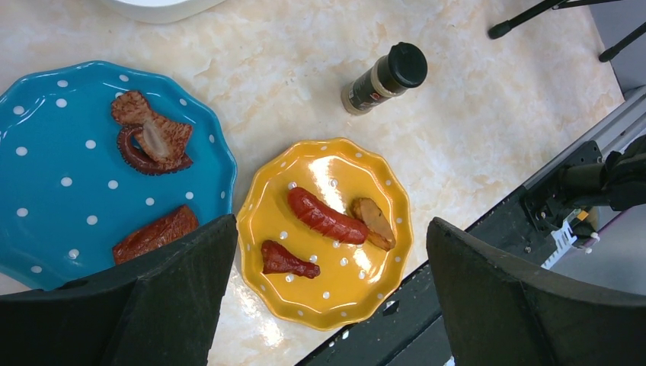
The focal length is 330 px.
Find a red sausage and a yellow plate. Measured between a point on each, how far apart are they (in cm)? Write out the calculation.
Red sausage: pixel (324, 217), depth ≈ 32.3 cm
Yellow plate: pixel (327, 305), depth ≈ 34.8 cm
Gap in the image plane ≈ 9.6 cm
Depth gap = 34.8 − 32.3 = 2.5 cm
Straight-line distance = √(gap in the image plane² + depth gap²) = √(9.6² + 2.5²) = 9.9 cm
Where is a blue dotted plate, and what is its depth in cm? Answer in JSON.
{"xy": [46, 152], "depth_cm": 26.6}
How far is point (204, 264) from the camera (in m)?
0.113
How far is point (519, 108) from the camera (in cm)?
48.9
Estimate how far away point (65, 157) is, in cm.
27.1
